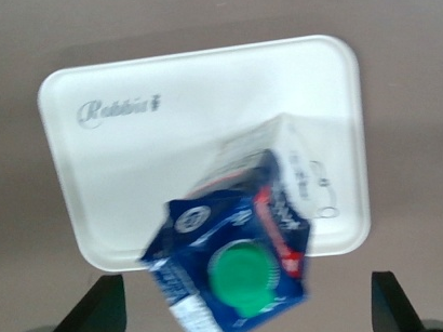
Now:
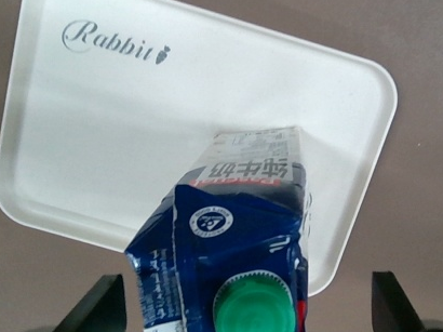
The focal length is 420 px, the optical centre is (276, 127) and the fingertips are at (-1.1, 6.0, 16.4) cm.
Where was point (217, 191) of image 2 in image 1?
[199, 196]
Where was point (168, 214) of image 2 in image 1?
[167, 224]
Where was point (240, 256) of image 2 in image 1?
[216, 236]
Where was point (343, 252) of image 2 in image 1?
[368, 200]
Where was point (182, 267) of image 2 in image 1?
[180, 257]
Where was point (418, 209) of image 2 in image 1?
[419, 139]
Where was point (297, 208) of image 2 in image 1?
[252, 187]
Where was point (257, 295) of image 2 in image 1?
[237, 259]
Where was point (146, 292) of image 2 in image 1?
[163, 282]
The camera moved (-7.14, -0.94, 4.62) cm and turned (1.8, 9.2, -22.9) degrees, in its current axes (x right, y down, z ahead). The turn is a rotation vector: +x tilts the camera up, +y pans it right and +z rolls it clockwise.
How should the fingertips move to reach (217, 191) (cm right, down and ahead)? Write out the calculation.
Same point in image 1: (199, 196)
Lens distortion: small
With the camera's turn undone = (199, 196) rotated by (-1.8, -9.2, 22.9) degrees = (103, 162)
Shift in x = 103 - 217 = -114 px
Pixels from centre = 103 - 276 = -173 px
Depth = (focal length * move right - pixels from centre * move ahead) / shift = (420 * (-7.14) - (-173) * 4.62) / (-114) = (-2998.8 - (-799.26)) / (-114) = -2199.54 / (-114) = 19.3 cm
Right of the camera = (x - centre x) * depth / focal length = (217 - 276) * 19.3 / 420 = -2.7 cm
Down from the camera = (y - centre y) * depth / focal length = (191 - 127) * 19.3 / 420 = 2.9 cm
From the fingertips = (right, down, depth) - fingertips = (-2.7, 2.9, 19.3) - (-1.1, 6.0, 16.4) = (-1.6, -3.1, 2.9) cm
Would the fingertips close on that exact spot? no
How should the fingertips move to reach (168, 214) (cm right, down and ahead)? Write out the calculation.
Same point in image 1: (167, 224)
Lens distortion: small
With the camera's turn undone = (167, 224) rotated by (-1.8, -9.2, 22.9) degrees = (57, 177)
Shift in x = 57 - 168 = -111 px
Pixels from centre = 57 - 276 = -219 px
Depth = (focal length * move right - pixels from centre * move ahead) / shift = (420 * (-7.14) - (-219) * 4.62) / (-111) = (-2998.8 - (-1011.78)) / (-111) = -1987.02 / (-111) = 17.9 cm
Right of the camera = (x - centre x) * depth / focal length = (168 - 276) * 17.9 / 420 = -4.6 cm
Down from the camera = (y - centre y) * depth / focal length = (214 - 127) * 17.9 / 420 = 3.7 cm
From the fingertips = (right, down, depth) - fingertips = (-4.6, 3.7, 17.9) - (-1.1, 6.0, 16.4) = (-3.5, -2.3, 1.5) cm
Would the fingertips close on that exact spot? no
